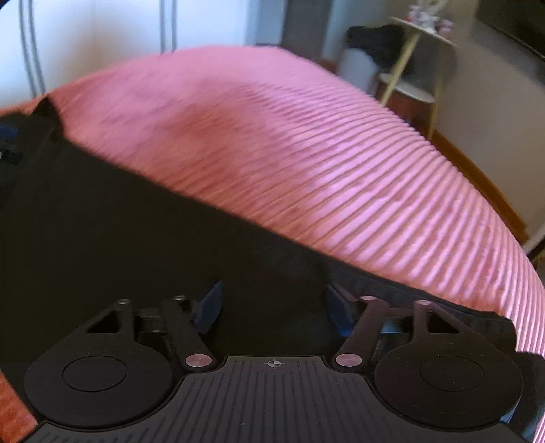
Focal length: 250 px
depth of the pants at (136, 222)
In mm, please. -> 188
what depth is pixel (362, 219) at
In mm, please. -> 220
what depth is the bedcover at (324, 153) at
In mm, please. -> 273
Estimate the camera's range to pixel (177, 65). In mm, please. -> 444
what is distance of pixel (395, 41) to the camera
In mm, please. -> 1244
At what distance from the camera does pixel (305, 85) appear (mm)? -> 398
